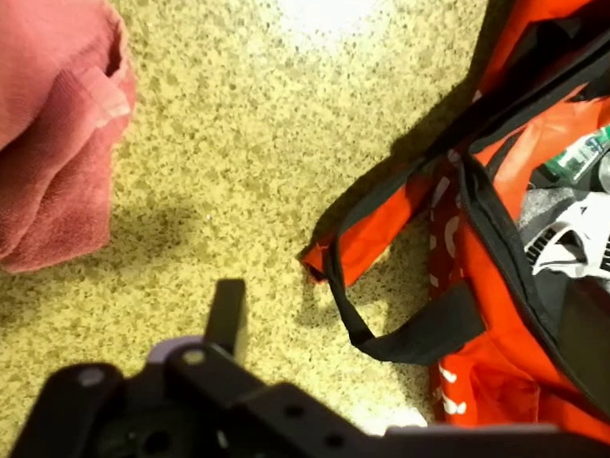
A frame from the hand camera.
The 3D distance between the green bottle at (587, 152) and the pink cloth at (32, 167) comes to 37 centimetres.
Between the green bottle at (587, 152) and pixel (608, 386), the one lying at greater depth is the green bottle at (587, 152).
Pixel (98, 38) lies at a distance from the speckled counter at (263, 191) of about 14 centimetres.
